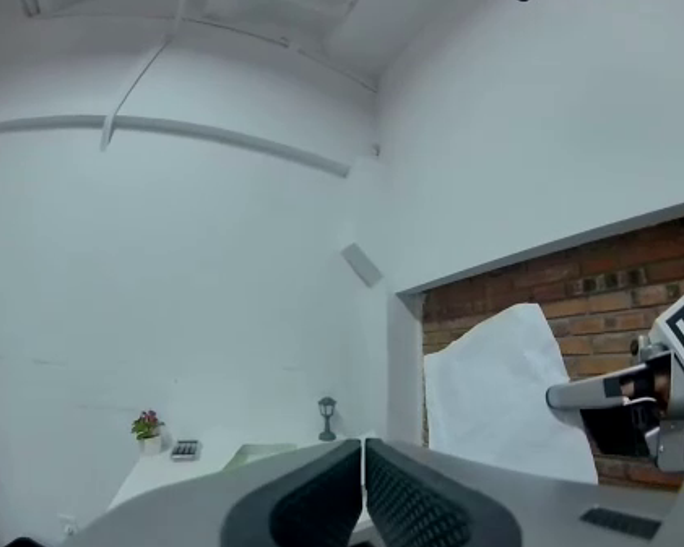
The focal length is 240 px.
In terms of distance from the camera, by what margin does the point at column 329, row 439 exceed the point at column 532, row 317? 62.8 cm.
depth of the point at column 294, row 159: 132.7 cm.
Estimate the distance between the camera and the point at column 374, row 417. 100.3 cm.
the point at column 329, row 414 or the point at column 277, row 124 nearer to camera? The point at column 329, row 414.
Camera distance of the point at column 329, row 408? 91.7 cm.
